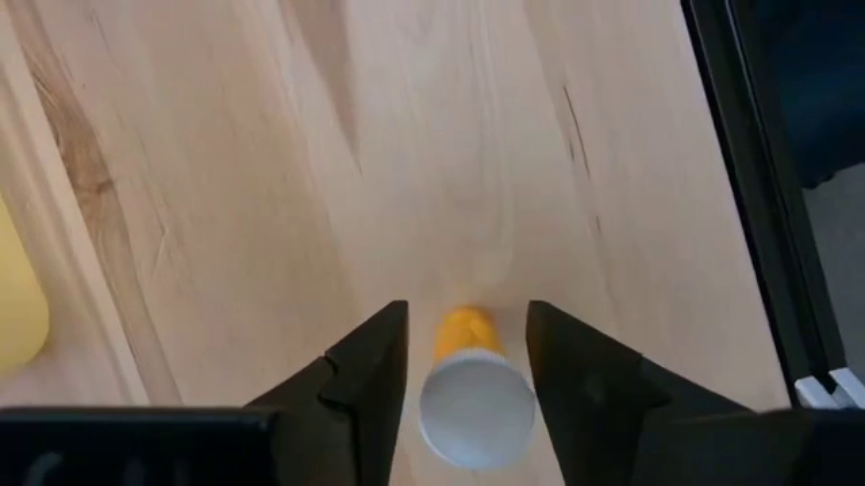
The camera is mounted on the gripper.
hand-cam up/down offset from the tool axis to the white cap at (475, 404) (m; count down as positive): 0.012
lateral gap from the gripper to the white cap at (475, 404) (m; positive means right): -0.001
